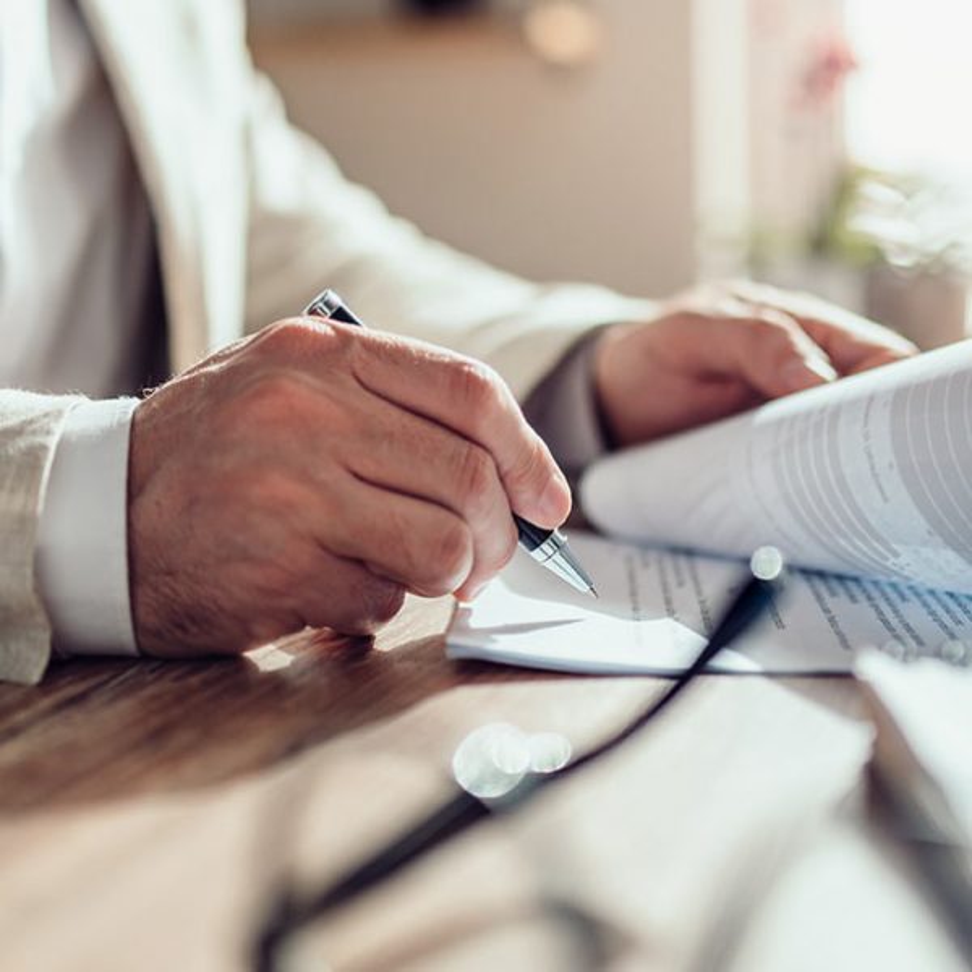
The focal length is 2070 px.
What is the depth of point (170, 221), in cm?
92.5
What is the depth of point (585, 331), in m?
0.87
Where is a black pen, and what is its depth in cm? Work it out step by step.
Position in the image: (527, 530)
Opposite edges: (319, 294), (595, 595)
Apparent size = √((595 - 319)² + (595 - 294)²) = 408 px
Real size ≈ 12.5 cm
Distance = focal length · real size / apparent size = 2070 · 12.5 / 408 = 63.4 cm
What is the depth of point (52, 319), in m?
0.92
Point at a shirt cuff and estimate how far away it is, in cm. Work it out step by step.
Position in the image: (86, 532)
Opposite edges: (83, 652), (93, 402)
Apparent size = √((93 - 83)² + (652 - 402)²) = 250 px
Real size ≈ 7.2 cm
Distance = focal length · real size / apparent size = 2070 · 7.2 / 250 = 59.6 cm
